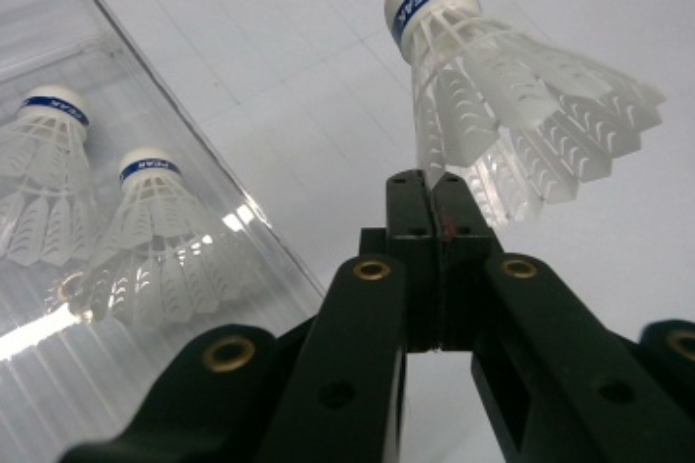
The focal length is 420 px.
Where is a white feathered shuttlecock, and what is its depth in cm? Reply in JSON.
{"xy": [43, 203], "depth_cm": 19.3}
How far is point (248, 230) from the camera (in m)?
0.216
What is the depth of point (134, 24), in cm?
24.2
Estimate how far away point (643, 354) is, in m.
0.063
